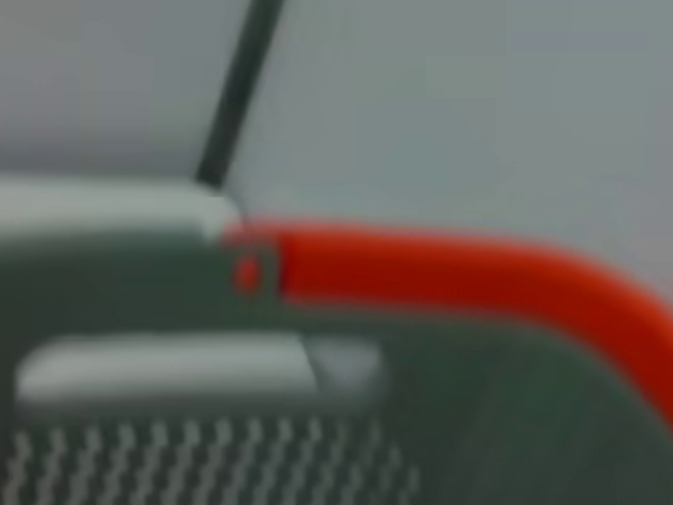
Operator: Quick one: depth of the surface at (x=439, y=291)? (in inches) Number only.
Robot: 15.7
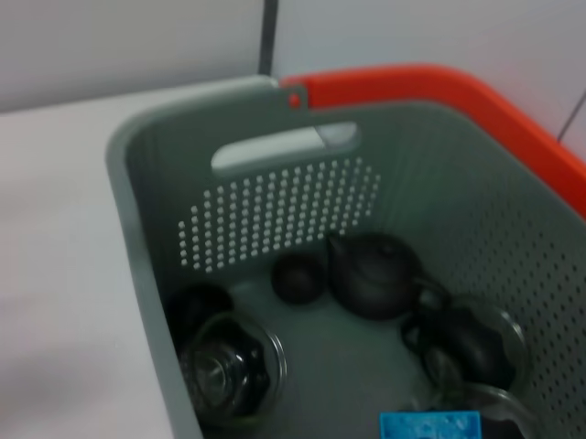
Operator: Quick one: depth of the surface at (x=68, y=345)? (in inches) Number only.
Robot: 16.6
